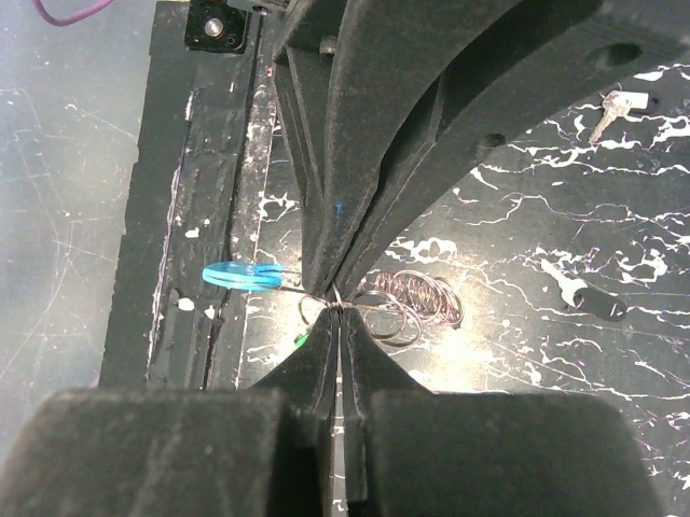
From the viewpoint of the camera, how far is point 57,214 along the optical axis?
1.565 ft

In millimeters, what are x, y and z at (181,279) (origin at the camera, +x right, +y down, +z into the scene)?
(-176, 18, 453)

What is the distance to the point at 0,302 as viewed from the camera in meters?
0.48

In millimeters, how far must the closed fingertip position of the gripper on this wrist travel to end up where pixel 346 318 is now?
18

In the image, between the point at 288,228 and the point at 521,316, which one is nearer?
the point at 521,316

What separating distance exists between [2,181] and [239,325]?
33.7 cm

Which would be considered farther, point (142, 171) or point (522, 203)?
point (142, 171)

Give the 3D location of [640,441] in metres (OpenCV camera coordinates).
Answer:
(0.269, 0.162, 0.380)

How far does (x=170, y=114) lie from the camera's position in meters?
0.47

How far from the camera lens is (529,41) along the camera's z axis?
0.230 ft

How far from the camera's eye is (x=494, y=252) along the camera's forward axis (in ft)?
1.34

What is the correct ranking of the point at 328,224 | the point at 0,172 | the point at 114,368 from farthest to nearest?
1. the point at 0,172
2. the point at 114,368
3. the point at 328,224

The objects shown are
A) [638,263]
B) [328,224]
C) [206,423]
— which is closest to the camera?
[206,423]

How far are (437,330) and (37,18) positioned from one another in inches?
23.09

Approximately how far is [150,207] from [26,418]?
274 millimetres

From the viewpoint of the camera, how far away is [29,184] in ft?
1.59

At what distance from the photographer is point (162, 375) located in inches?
17.67

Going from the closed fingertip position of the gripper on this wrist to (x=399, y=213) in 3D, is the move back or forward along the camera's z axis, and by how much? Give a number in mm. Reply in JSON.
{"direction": "back", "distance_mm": 33}

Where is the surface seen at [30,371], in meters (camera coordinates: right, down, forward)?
(-0.353, 0.121, 0.469)

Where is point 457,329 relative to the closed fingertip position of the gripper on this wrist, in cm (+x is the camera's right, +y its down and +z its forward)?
(11.0, 4.4, 25.9)

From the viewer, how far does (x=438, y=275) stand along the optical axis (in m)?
0.41

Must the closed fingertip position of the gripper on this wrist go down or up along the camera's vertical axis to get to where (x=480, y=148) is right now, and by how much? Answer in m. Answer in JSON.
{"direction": "up", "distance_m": 0.046}

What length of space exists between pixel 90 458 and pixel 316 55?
0.356ft

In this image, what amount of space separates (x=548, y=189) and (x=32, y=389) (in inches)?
23.15

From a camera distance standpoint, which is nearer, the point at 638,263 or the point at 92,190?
the point at 638,263

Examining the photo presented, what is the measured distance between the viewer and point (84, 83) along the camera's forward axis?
484mm

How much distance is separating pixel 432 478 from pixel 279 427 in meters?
0.01
